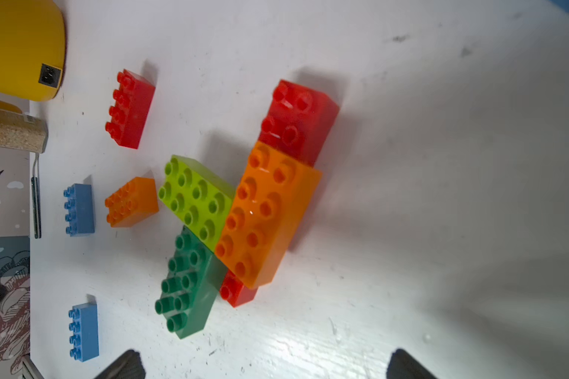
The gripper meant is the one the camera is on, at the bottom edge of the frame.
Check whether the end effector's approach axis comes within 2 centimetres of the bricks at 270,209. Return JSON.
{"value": false}
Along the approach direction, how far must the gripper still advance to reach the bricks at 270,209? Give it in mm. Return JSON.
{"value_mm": 47}
